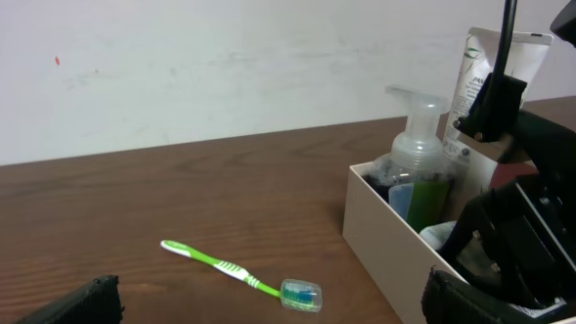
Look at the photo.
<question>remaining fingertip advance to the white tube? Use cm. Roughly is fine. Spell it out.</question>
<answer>Nineteen centimetres.</answer>
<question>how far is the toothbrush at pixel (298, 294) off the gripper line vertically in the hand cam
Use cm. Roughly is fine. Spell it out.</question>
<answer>Fourteen centimetres down.</answer>
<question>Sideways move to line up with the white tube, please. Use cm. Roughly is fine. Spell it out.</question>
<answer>Nineteen centimetres right.</answer>
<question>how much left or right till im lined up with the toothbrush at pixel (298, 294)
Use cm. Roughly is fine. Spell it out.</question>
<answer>Three centimetres right.</answer>
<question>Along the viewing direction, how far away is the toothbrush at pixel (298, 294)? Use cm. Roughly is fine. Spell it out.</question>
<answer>Twenty-eight centimetres.</answer>
